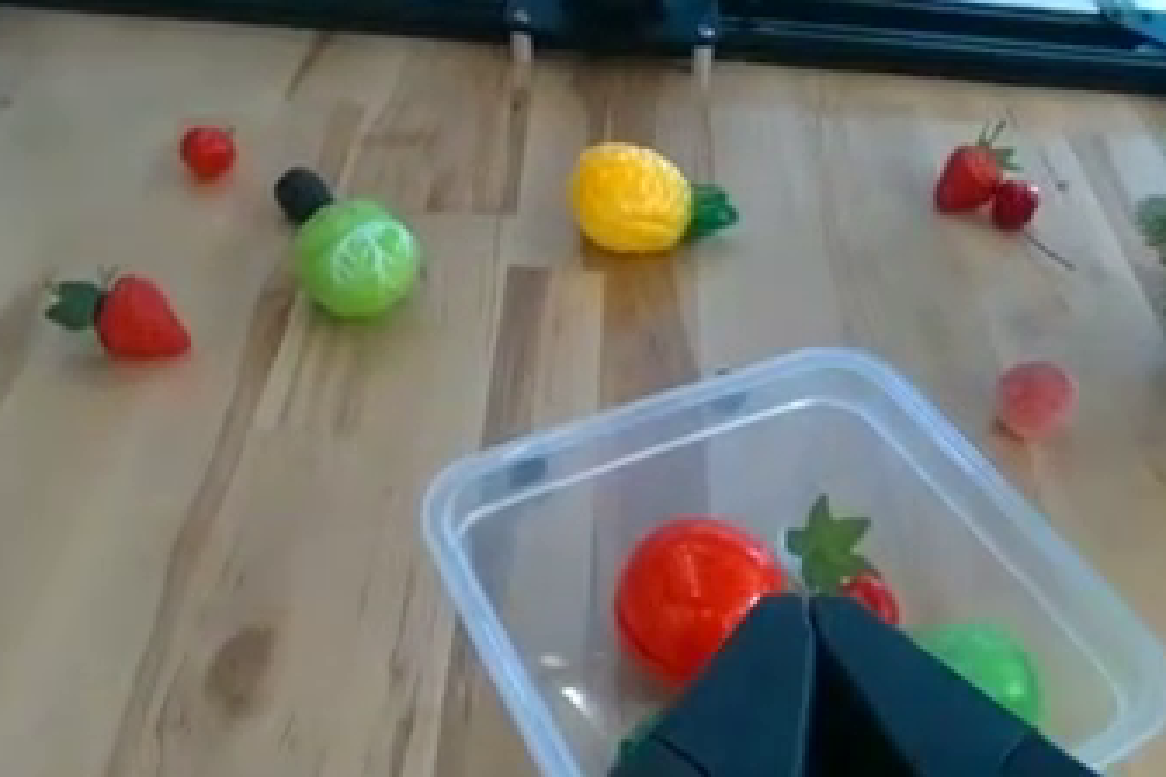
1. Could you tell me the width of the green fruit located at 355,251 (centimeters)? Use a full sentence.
The physical width of the green fruit located at 355,251 comes out to 4.8 cm.
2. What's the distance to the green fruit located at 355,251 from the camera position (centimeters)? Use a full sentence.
By my estimate, the green fruit located at 355,251 is 46.0 cm from the camera.
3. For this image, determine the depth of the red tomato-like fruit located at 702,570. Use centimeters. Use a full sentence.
The depth of the red tomato-like fruit located at 702,570 is 35.2 cm.
